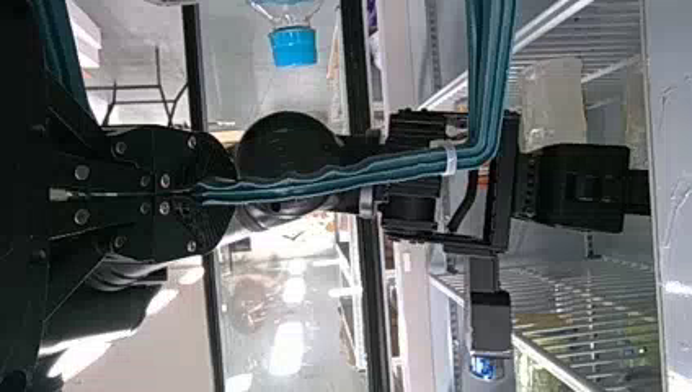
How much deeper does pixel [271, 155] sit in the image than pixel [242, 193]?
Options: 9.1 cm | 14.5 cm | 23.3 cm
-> 9.1 cm
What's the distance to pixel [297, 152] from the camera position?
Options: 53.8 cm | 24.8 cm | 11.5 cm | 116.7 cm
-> 24.8 cm
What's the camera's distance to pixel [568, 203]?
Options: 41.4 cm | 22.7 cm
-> 22.7 cm
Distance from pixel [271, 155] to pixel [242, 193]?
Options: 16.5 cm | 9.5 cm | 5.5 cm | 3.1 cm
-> 9.5 cm
